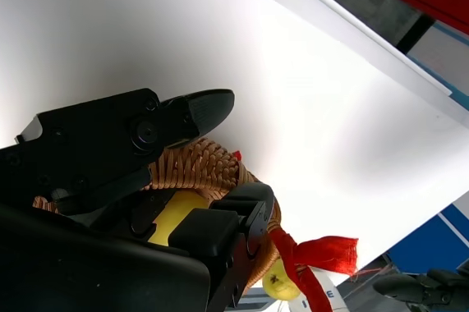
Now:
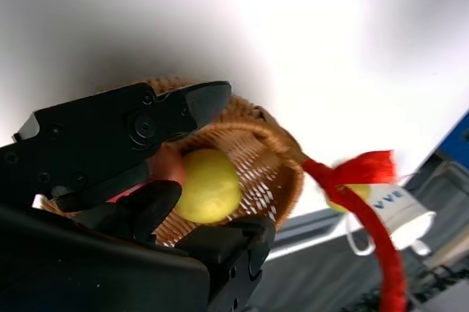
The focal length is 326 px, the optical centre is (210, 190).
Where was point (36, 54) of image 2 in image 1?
[15, 92]
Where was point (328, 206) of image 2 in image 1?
[262, 287]
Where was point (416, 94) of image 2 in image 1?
[366, 210]
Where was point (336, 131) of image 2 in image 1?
[287, 224]
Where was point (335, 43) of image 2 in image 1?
[301, 153]
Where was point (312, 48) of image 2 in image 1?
[280, 151]
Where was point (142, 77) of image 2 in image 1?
hidden
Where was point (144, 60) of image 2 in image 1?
hidden
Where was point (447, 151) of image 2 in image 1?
[391, 256]
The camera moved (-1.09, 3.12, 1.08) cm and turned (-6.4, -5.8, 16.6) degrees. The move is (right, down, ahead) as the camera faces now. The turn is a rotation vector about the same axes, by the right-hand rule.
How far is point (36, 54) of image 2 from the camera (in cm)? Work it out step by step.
Match in image 1: (15, 92)
Lens distortion: small
With the camera's turn undone = (15, 92) rotated by (6.4, 5.8, -16.6) degrees = (28, 113)
Shift in y = 113 - 54 = 59 px
Pixels from centre = 113 - 190 = -77 px
Depth = (focal length × move down - pixels from centre × move ahead) / shift = (326 × 3.12 - (-77) × 1.08) / 59 = (1017.12 - (-83.16)) / 59 = 1100.28 / 59 = 18.6 cm
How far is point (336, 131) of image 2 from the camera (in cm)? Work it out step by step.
Match in image 1: (287, 224)
Lens distortion: small
With the camera's turn undone = (287, 224) rotated by (6.4, 5.8, -16.6) degrees = (324, 160)
Shift in y = 160 - 131 = 29 px
Pixels from centre = 160 - 190 = -30 px
Depth = (focal length × move down - pixels from centre × move ahead) / shift = (326 × 3.12 - (-30) × 1.08) / 29 = (1017.12 - (-32.4)) / 29 = 1049.52 / 29 = 36.2 cm
